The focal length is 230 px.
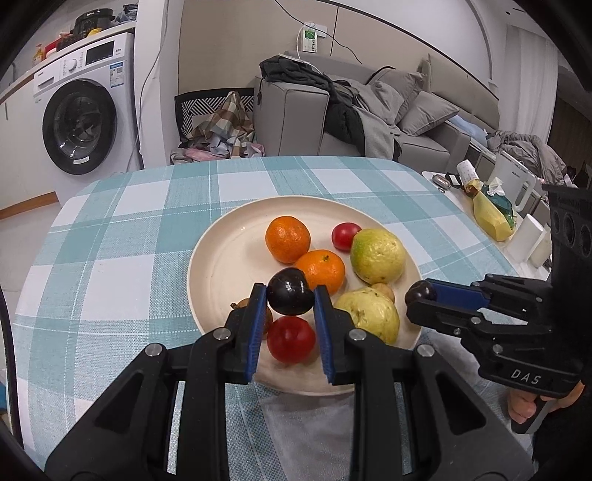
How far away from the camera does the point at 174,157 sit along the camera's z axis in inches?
44.90

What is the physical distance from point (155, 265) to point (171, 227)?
53mm

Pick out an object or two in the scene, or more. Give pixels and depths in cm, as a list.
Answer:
- grey sofa [296,114]: 82.8 cm

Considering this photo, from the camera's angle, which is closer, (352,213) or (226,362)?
(226,362)

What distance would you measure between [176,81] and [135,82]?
1.707 ft

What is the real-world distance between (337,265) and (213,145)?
1433 millimetres

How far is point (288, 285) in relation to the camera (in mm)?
117

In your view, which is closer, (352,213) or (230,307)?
(230,307)

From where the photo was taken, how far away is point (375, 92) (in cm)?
116.3

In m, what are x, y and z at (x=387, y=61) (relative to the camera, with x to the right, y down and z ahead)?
(0.876, -1.538, 1.478)

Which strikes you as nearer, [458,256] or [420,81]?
[458,256]

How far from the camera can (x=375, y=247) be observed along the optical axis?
0.178 m

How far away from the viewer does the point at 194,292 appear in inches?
5.88

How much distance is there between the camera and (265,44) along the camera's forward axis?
117.0cm

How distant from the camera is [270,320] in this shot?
0.482 feet

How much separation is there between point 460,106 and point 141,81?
2968 mm

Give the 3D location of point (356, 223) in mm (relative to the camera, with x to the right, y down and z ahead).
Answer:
(68, -9, 229)

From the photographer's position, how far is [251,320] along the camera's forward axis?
0.092 meters
